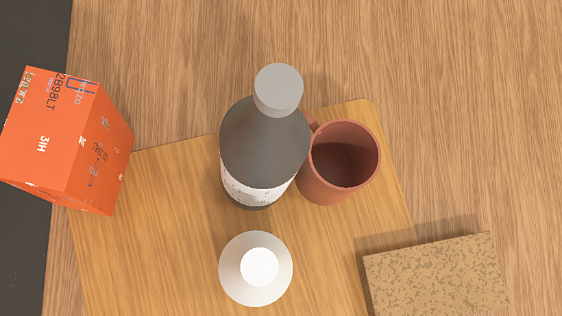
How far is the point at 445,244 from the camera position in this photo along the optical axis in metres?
0.573

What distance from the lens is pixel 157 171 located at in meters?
0.591

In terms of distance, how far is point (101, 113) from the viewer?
451 millimetres

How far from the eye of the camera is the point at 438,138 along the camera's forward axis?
0.639m

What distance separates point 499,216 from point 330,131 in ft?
0.819

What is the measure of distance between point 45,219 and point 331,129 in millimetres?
869

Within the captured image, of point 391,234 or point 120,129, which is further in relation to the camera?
point 391,234

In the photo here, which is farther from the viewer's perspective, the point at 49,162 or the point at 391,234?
the point at 391,234

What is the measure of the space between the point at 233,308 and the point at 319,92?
0.277m

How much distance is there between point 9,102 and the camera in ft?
3.968

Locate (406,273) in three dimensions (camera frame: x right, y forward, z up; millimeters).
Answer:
(139, 562, -127)

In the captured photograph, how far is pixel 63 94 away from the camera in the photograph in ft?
1.386

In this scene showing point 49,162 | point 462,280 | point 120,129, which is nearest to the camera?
point 49,162

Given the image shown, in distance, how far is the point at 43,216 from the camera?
115.8 cm

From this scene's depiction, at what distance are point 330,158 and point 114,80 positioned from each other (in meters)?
0.276

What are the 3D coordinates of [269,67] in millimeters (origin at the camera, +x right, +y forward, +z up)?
(-7, 311, 55)

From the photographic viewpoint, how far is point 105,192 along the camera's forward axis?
20.73 inches

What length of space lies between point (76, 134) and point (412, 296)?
0.381m

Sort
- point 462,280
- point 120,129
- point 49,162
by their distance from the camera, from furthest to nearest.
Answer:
point 462,280 → point 120,129 → point 49,162

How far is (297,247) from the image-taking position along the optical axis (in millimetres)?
587

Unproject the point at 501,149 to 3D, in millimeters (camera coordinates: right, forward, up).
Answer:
(280, 645, 11)

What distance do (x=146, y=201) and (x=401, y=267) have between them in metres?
0.297
